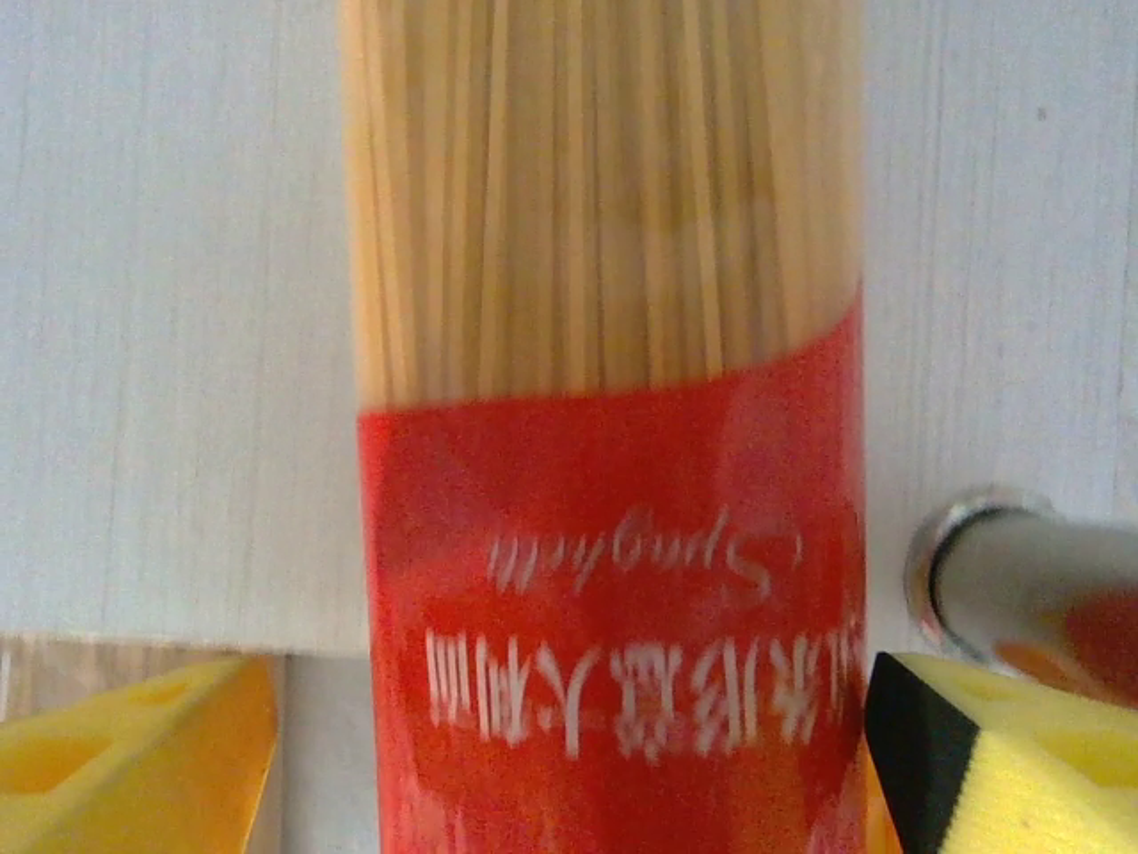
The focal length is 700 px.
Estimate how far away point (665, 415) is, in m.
0.087
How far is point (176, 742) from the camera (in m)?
0.071
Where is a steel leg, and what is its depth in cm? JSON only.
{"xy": [1012, 588], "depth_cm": 10.3}
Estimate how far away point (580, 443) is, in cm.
8.8
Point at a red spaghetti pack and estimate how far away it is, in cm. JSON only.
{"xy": [605, 443], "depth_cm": 8.7}
